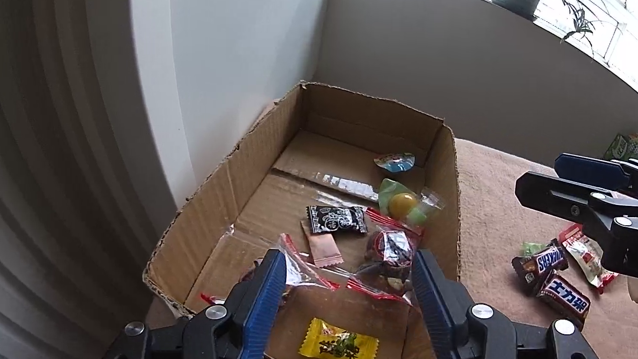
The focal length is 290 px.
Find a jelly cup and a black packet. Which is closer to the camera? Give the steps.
Jelly cup: pixel (395, 161), depth ≈ 29.0 cm
Black packet: pixel (335, 218), depth ≈ 24.2 cm
Compare the depths: 24.2 < 29.0
Answer: black packet
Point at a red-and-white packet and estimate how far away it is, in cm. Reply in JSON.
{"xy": [587, 258], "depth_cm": 26.0}
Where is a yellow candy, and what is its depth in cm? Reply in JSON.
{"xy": [337, 345], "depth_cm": 16.1}
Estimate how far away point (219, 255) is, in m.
0.202
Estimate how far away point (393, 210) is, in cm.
26.0
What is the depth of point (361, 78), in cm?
79.6
